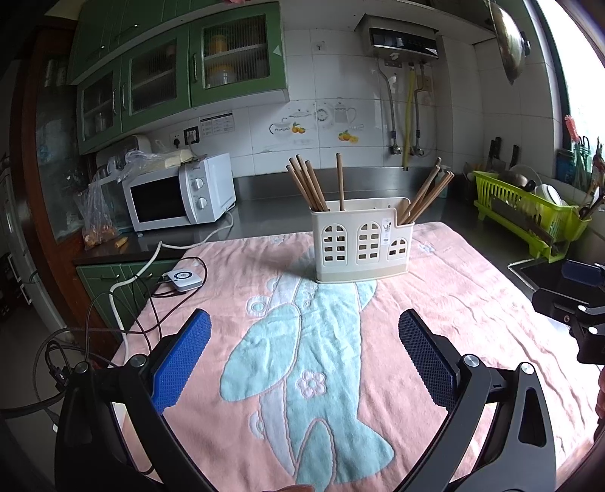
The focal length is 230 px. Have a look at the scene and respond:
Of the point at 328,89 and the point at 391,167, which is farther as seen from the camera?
the point at 391,167

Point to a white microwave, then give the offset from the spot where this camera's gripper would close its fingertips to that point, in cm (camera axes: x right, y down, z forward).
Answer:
(178,193), offset (-48.6, -23.2, 65.5)

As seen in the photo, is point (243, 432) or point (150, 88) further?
point (150, 88)

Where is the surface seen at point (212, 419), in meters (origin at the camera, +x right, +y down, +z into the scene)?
(-0.110, 0.207, 0.203)

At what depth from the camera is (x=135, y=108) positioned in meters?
0.660

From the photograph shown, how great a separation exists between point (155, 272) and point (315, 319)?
0.645 m

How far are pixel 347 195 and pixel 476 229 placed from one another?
24.67 inches

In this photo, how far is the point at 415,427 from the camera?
0.578 ft

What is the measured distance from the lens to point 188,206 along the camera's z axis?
31.29 inches

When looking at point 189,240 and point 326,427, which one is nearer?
point 326,427

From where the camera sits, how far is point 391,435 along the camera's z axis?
0.576 feet

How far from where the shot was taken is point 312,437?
188 millimetres

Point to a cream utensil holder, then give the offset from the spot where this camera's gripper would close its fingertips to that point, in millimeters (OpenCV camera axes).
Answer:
[360, 242], offset (100, -39, 277)

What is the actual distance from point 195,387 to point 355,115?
3.927ft

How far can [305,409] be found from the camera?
8.76 inches

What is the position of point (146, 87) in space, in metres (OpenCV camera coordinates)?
(-0.658, -0.649, 0.629)

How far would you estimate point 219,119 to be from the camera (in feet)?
3.243

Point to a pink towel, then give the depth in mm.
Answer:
[435, 303], 356 mm

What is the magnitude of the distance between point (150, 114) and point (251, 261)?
760 mm

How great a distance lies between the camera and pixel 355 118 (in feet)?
3.342
